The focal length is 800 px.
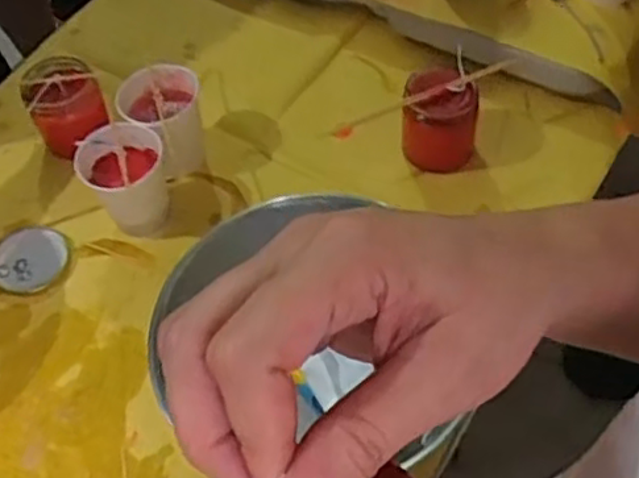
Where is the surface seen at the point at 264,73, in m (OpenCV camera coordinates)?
(-0.059, -0.178, 0.858)

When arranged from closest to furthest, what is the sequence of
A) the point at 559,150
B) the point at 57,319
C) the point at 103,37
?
the point at 57,319
the point at 559,150
the point at 103,37

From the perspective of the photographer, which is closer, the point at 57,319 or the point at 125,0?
the point at 57,319

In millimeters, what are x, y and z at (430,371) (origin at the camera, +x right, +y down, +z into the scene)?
(30, 36, 214)

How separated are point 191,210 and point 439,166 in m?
0.23

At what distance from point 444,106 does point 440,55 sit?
135mm

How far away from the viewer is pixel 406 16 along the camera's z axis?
2.660 ft

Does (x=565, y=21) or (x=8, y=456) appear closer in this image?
(x=8, y=456)

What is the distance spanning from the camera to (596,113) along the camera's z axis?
2.584 feet

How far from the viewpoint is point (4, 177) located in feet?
2.53

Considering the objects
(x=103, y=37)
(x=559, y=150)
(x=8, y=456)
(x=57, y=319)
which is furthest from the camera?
(x=103, y=37)

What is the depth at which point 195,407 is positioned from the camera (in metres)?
0.22

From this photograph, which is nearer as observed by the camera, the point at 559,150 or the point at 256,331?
the point at 256,331

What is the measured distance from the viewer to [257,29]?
0.85 metres

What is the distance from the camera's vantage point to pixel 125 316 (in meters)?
0.68

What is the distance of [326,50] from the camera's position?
85.4 cm

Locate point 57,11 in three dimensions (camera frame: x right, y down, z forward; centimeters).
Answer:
(-46.2, -40.2, 141.7)

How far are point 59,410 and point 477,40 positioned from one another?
50.4 cm

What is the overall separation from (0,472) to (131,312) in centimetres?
15.9

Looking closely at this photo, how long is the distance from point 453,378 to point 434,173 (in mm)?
547

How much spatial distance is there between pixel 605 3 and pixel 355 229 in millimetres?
694

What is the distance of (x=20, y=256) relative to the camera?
2.370 feet

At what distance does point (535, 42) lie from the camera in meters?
0.76
